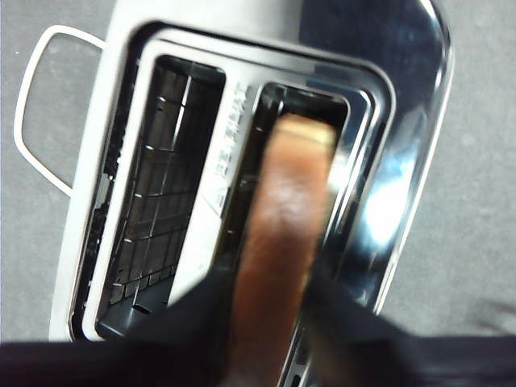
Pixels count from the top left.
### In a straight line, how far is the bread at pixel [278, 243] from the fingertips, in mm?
39

